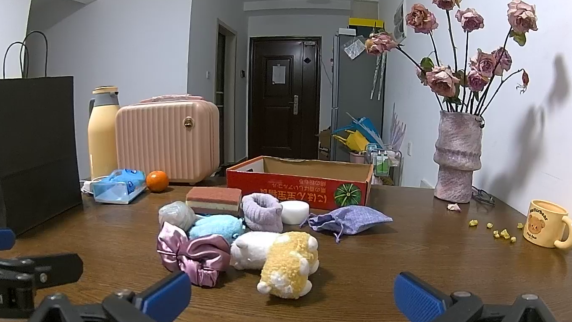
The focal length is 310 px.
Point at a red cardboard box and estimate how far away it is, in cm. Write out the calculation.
Pixel: (324, 184)
Opposite edges: (226, 177), (369, 188)
Size in the image = √((369 − 226)² + (188 − 177)²) = 143 px
Physical size ≈ 32.6 cm
Distance from the camera = focal length × physical size ÷ size in the image = 310 × 32.6 ÷ 143 = 70.7 cm
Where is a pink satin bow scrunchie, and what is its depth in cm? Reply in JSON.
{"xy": [200, 258], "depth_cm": 38.5}
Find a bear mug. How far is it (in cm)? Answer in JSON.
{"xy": [548, 220], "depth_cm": 46.3}
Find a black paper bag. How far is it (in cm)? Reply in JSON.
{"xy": [35, 180], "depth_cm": 50.4}
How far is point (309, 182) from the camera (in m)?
0.668
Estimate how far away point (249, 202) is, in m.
0.554
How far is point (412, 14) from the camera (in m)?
0.584
